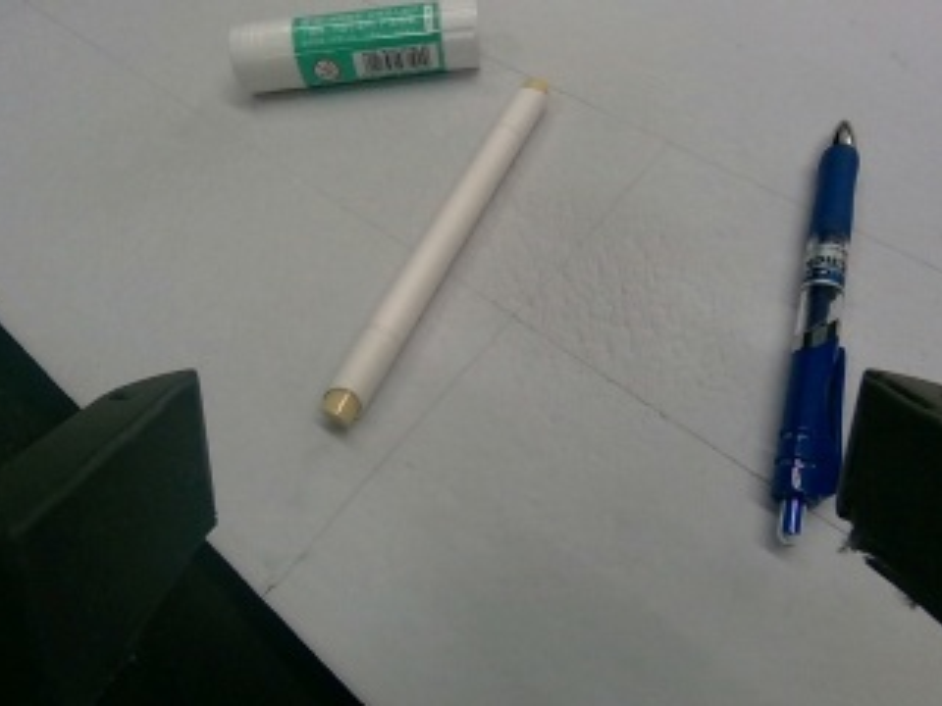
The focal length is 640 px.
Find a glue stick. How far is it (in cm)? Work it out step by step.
Position in the image: (357, 48)
Edge pixels: (231, 60), (476, 31)
Size in pixels = √((476 − 231)² + (60 − 31)²) = 247 px
Real size ≈ 9.5 cm
Depth = focal length × real size ÷ size in pixels = 640 × 9.5 ÷ 247 = 24.6 cm
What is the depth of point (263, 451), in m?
0.191
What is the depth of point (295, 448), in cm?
19.0
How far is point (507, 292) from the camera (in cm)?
20.7
